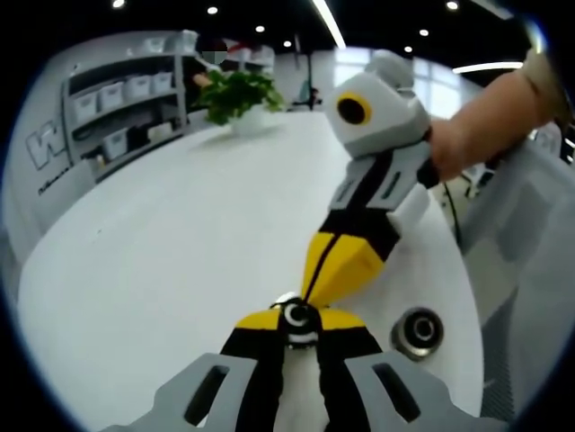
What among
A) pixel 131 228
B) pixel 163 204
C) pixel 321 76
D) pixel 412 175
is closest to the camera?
pixel 412 175

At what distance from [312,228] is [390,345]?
153 millimetres

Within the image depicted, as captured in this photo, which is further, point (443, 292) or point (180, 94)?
point (180, 94)

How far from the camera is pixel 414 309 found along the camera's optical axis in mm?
113

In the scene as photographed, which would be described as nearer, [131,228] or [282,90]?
[131,228]

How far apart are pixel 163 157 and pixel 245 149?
0.39 m

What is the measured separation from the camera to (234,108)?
1.943ft

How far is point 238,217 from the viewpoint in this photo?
24.6cm

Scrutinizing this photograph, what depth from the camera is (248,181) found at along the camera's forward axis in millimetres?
337

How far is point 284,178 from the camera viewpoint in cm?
33.8

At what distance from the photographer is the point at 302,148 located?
50.6 centimetres

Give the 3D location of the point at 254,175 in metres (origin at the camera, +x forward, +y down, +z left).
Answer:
(0.357, -0.087, 0.078)

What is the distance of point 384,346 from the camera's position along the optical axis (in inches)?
4.24

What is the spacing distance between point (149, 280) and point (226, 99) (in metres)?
0.66

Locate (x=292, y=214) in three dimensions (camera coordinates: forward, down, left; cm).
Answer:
(24.7, -0.8, 0.3)

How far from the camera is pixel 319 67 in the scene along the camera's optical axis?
3585mm

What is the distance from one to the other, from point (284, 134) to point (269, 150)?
22.8 cm
